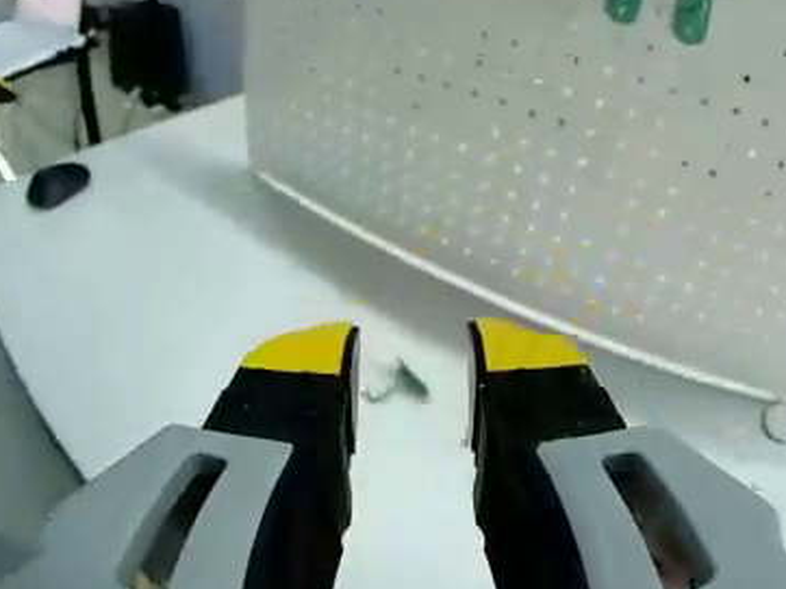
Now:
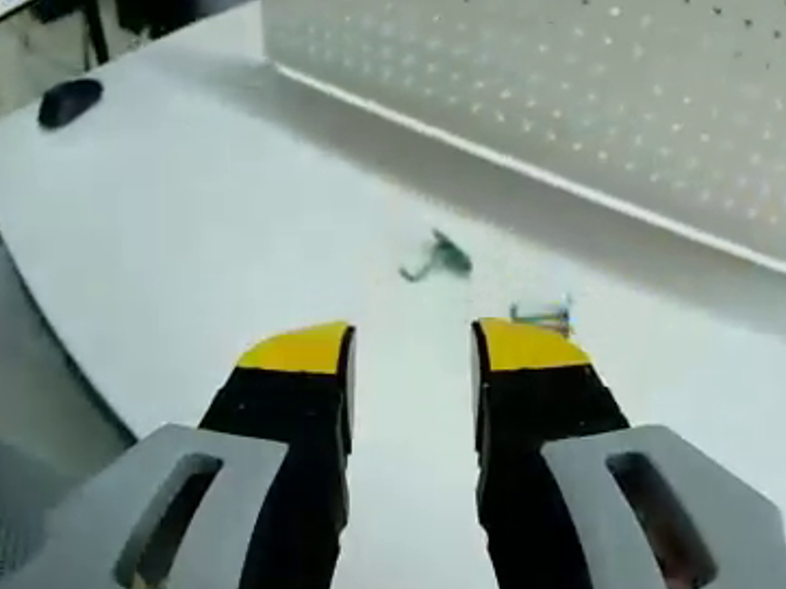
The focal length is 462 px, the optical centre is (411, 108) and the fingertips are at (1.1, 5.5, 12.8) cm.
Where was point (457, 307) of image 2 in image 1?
[415, 429]
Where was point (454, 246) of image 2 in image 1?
[413, 374]
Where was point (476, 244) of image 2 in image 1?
[434, 372]
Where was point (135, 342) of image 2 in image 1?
[117, 434]
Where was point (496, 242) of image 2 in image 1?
[452, 371]
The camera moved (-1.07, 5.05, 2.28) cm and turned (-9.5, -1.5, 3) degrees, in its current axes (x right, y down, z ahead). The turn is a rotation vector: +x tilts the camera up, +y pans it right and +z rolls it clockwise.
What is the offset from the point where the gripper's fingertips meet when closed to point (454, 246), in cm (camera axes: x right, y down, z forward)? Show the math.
Same point in image 1: (413, 374)
Lens distortion: too large to triangulate
Estimated depth ≈ 33.4 cm
Right of the camera ≈ 3.2 cm
Down from the camera ≈ 10.3 cm
From the fingertips = (right, down, depth) − fingertips = (3.2, 10.3, 33.4) − (1.1, 5.5, 12.8) = (2.1, 4.8, 20.6) cm
Is that point where the fingertips would close? no
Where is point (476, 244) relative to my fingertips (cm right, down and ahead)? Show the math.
Same point in image 1: (434, 372)
Lens distortion: too large to triangulate
Estimated depth ≈ 35.5 cm
Right of the camera ≈ 5.2 cm
Down from the camera ≈ 10.9 cm
From the fingertips = (right, down, depth) − fingertips = (5.2, 10.9, 35.5) − (1.1, 5.5, 12.8) = (4.1, 5.4, 22.7) cm
Is that point where the fingertips would close? no
